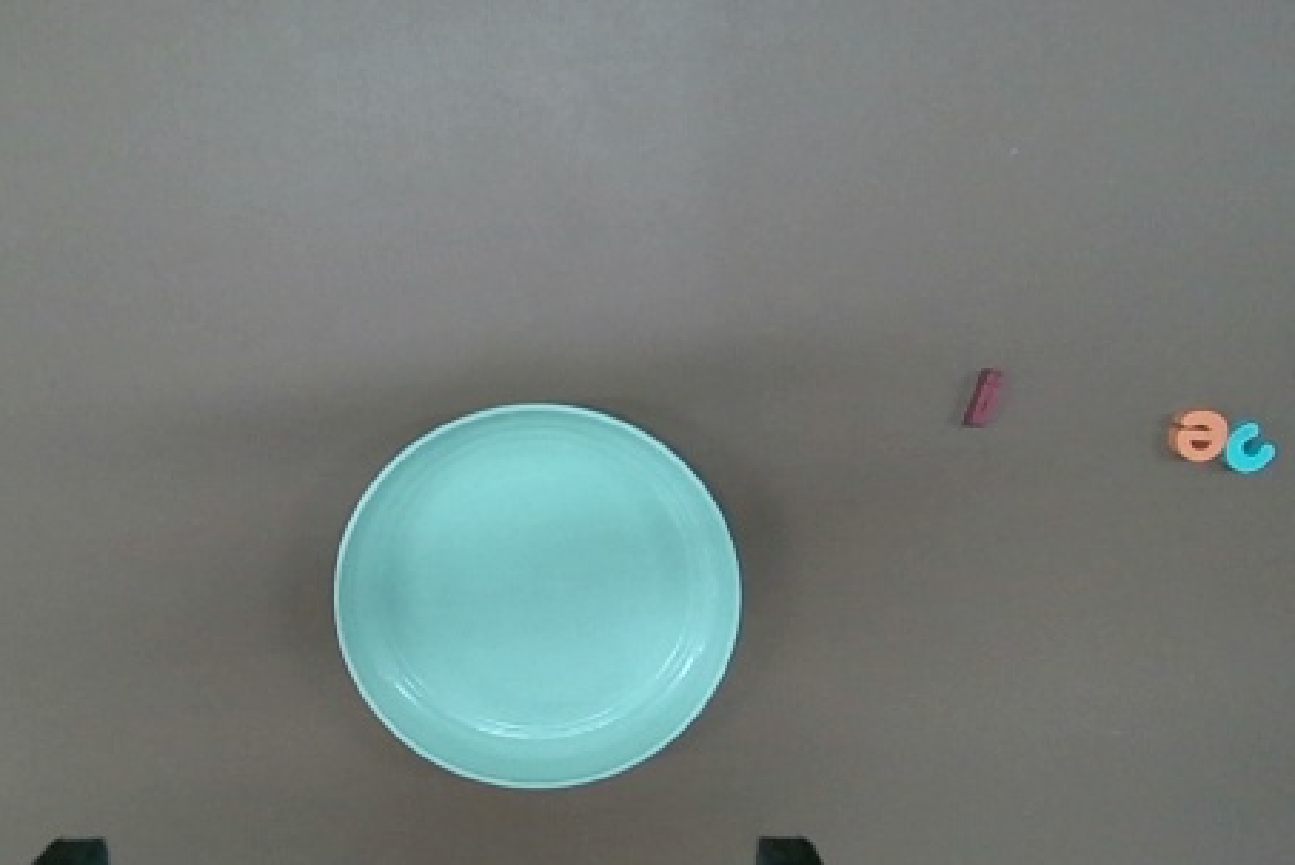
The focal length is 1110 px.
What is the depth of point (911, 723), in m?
0.575
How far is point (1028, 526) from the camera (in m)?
0.552
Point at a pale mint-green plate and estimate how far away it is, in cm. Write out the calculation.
Pixel: (537, 592)
Endpoints: (335, 596), (740, 596)
Apparent size = 740 - 335 = 405 px
Real size ≈ 19.6 cm
Distance from the camera = focal length · real size / apparent size = 1110 · 19.6 / 405 = 53.7 cm
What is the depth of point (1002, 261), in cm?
52.4
